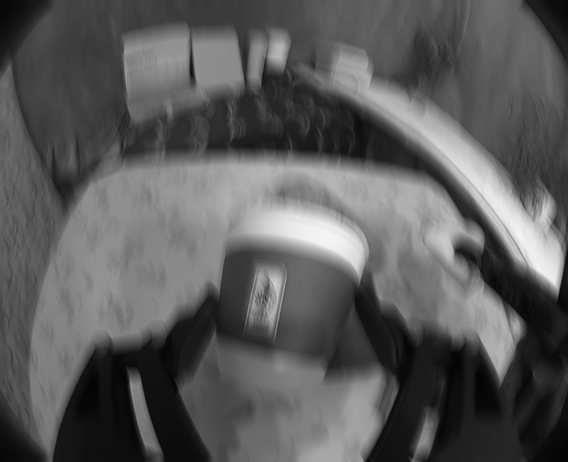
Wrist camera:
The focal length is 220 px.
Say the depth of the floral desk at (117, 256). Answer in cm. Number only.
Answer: 18.5
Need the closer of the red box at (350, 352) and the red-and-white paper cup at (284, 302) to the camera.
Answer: red-and-white paper cup
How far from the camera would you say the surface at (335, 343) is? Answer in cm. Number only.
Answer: 9.5
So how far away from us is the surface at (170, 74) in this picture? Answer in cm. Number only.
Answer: 46.4
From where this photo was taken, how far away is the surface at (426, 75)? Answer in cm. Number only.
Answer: 68.0
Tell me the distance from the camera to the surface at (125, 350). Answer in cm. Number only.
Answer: 6.0
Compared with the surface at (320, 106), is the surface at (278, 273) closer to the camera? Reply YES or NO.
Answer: YES
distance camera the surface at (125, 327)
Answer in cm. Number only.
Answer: 14.3
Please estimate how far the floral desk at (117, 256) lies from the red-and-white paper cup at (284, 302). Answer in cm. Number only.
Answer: 20.6
